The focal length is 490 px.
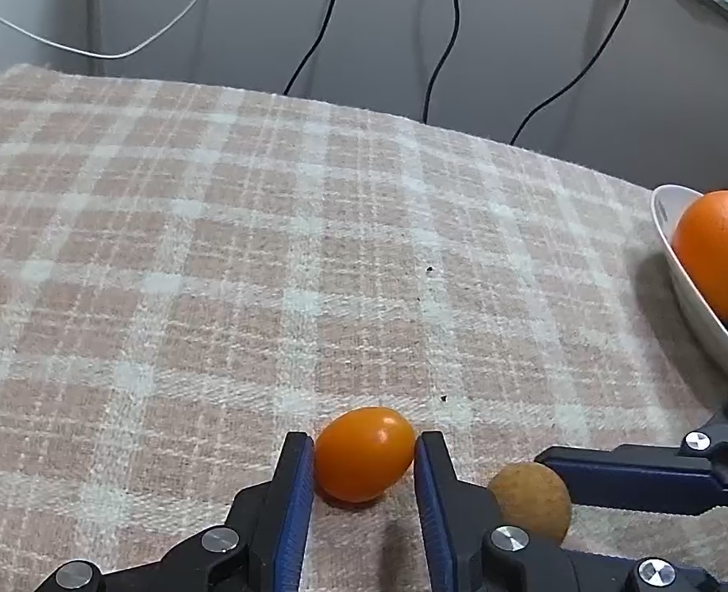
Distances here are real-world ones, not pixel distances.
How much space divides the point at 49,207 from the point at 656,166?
0.617 m

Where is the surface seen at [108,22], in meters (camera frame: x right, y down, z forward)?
(-0.237, -0.259, 0.359)

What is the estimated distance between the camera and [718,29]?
371 millimetres

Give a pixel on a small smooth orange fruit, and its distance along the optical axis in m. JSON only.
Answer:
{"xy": [363, 466], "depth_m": 0.113}

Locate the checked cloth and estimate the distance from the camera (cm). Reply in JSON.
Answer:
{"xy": [136, 271], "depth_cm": 15.4}

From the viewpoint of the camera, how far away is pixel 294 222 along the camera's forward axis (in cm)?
19.0

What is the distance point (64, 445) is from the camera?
0.355ft

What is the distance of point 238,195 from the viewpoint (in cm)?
19.2

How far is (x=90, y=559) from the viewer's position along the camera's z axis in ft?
0.299

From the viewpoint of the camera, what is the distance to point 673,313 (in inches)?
8.80

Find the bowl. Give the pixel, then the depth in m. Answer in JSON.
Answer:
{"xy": [672, 263], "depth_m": 0.197}

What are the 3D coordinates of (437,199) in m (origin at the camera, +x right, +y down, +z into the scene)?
(0.034, -0.045, 0.224)

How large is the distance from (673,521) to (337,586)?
4.92 inches

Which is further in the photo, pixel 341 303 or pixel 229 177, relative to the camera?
pixel 229 177

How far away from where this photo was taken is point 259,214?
188 mm

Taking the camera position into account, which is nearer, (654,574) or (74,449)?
(654,574)

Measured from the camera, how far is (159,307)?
14.7 centimetres

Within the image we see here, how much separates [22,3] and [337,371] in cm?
34.2

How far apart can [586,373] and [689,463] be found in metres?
0.077

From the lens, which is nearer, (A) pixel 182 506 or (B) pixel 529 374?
(A) pixel 182 506
